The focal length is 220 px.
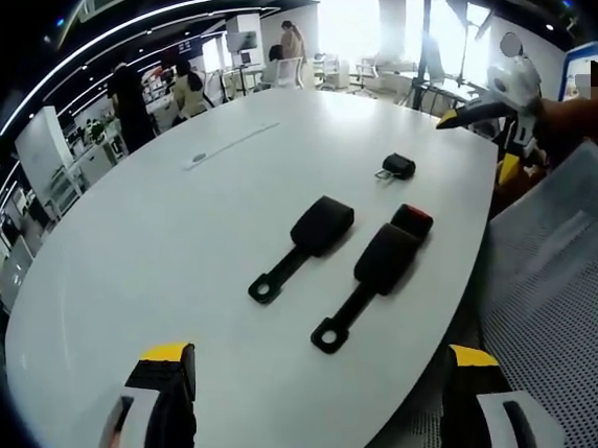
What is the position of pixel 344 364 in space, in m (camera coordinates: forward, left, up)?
(0.167, -0.039, -0.127)

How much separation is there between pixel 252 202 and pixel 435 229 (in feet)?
0.886

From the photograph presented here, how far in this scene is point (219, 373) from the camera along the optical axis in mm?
168

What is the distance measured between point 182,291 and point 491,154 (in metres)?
0.792

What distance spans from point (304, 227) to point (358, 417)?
20.8 cm

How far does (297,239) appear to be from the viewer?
0.252m

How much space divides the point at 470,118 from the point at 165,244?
496 millimetres

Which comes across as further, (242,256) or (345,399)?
(242,256)

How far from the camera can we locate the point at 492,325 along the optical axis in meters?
0.145

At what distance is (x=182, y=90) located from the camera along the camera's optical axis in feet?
5.637

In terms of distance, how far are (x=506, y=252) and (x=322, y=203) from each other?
249 mm

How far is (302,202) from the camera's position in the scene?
321 millimetres

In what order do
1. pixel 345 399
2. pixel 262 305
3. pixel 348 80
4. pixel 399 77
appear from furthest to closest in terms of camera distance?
pixel 348 80, pixel 399 77, pixel 262 305, pixel 345 399

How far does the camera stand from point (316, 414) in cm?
13.8

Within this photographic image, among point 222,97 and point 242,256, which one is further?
point 222,97

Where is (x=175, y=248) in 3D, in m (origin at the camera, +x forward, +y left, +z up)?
(0.280, 0.178, -0.031)

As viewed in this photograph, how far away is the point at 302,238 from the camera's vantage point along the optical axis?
9.85 inches

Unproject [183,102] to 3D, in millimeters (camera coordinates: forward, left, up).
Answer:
(1801, 1200, 1253)

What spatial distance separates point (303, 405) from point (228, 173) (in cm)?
38.2

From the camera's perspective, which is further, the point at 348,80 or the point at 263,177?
the point at 348,80

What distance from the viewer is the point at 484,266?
212 millimetres

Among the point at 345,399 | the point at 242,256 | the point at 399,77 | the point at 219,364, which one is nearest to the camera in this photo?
the point at 345,399

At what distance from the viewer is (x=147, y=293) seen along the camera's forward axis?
0.231 m
